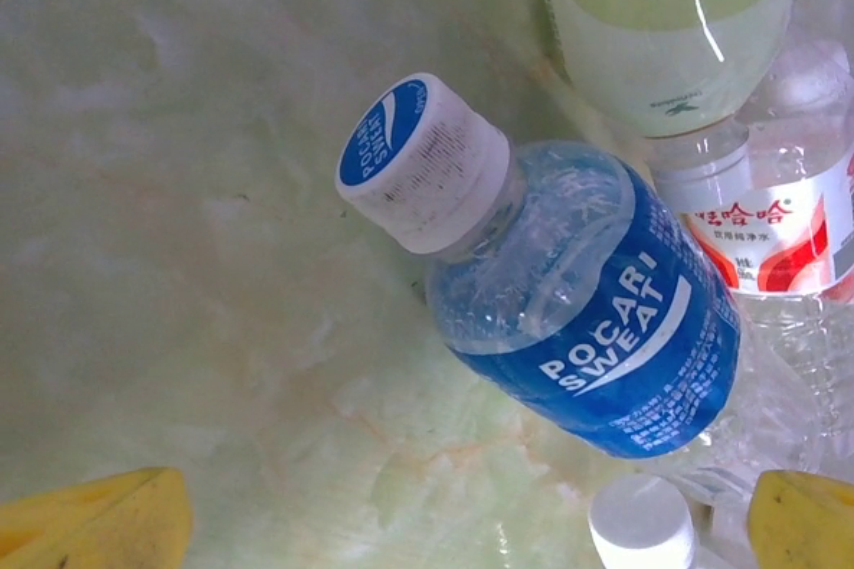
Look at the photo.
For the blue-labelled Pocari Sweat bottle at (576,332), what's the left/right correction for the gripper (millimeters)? Right by 22 millimeters
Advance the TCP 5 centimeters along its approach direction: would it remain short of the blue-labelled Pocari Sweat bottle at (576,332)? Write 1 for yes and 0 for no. 0
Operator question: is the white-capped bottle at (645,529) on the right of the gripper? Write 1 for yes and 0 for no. 1
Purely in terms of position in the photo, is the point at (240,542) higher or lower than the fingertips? Lower
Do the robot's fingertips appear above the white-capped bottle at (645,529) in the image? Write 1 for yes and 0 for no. 1
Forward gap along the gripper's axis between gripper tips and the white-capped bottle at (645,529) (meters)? Roughly 0.050 meters
